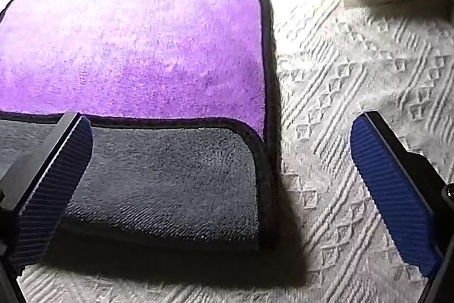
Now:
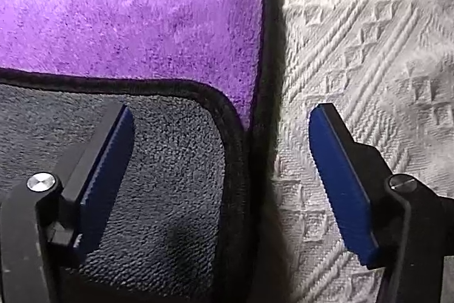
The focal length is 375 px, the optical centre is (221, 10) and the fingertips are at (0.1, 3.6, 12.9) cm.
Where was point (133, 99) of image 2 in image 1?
[187, 131]
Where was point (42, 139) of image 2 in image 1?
[123, 160]
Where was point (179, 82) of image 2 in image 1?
[217, 119]
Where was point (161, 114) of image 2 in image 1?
[208, 139]
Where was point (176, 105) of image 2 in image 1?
[217, 133]
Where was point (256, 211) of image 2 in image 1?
[273, 194]
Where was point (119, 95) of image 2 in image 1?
[177, 129]
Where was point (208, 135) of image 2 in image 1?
[241, 148]
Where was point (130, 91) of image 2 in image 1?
[184, 126]
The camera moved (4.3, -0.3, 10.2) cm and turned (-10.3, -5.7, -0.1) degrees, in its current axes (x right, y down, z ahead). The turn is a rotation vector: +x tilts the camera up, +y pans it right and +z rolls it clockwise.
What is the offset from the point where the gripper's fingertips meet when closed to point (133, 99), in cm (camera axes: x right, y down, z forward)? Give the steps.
In image 1: (187, 131)
Lens distortion: small
Without the rotation = (187, 131) rotated by (10.3, 5.7, 0.1) degrees = (225, 60)
Parallax in x = 225 - 133 = 92 px
Pixels from centre = 225 - 221 = 4 px
Depth = (focal length * move right - pixels from centre * move ahead) / parallax = (375 * 4.3 - 4 * 10.2) / 92 = (1612.5 - 40.8) / 92 = 1571.7 / 92 = 17.1 cm
Right of the camera ≈ -4.2 cm
Down from the camera ≈ 4.2 cm
Offset = (right, down, depth) - fingertips = (-4.2, 4.2, 17.1) - (0.1, 3.6, 12.9) = (-4.3, 0.6, 4.2) cm
Would the fingertips close on that exact spot? no
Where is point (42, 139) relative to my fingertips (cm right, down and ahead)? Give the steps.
In image 1: (123, 160)
Lens distortion: too large to triangulate
Depth by eye ≈ 15.9 cm
Right of the camera ≈ -8.7 cm
Down from the camera ≈ 6.3 cm
Offset = (right, down, depth) - fingertips = (-8.7, 6.3, 15.9) - (0.1, 3.6, 12.9) = (-8.8, 2.7, 3.0) cm
Would the fingertips close on that exact spot? no
